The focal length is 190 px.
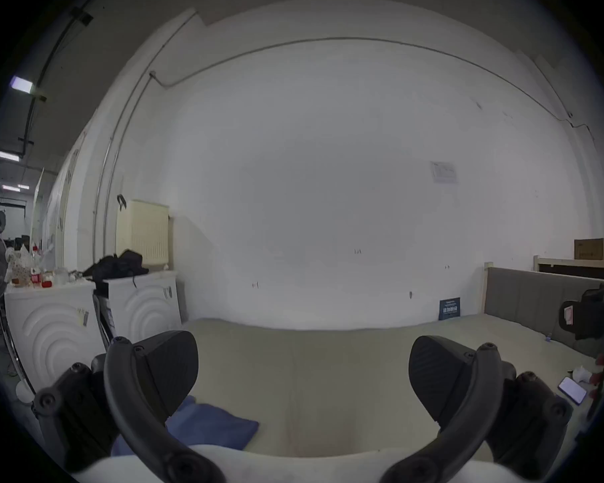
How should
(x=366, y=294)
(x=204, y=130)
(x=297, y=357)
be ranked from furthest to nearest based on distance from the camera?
(x=204, y=130)
(x=366, y=294)
(x=297, y=357)

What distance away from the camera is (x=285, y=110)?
3.901 ft

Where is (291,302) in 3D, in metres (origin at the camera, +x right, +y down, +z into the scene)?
(-0.066, 0.370, 1.113)

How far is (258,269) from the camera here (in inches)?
45.66

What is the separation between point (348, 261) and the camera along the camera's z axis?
3.528 ft

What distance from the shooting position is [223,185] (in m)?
1.23

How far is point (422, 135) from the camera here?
1.03 meters

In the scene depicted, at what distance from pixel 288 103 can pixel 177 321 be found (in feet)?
5.89

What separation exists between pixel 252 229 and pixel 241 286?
38.6 cm

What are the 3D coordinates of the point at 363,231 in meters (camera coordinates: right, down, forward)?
(0.359, -0.063, 1.072)

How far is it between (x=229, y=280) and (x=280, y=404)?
907 mm

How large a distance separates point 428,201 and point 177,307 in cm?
185.6

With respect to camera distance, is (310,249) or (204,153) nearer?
(310,249)

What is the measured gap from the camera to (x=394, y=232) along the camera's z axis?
104.2 centimetres

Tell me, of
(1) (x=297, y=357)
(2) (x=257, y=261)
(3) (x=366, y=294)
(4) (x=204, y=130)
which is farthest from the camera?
(4) (x=204, y=130)

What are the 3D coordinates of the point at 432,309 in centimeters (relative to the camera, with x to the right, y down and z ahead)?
(83.2, 43.1, 96.8)

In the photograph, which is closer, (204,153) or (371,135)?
(371,135)

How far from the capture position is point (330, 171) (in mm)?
1117

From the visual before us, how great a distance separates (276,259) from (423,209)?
3.219ft

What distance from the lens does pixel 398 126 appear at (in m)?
1.06

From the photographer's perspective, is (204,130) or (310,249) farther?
(204,130)

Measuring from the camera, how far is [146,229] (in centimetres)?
100.5

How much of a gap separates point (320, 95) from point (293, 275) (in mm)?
1324
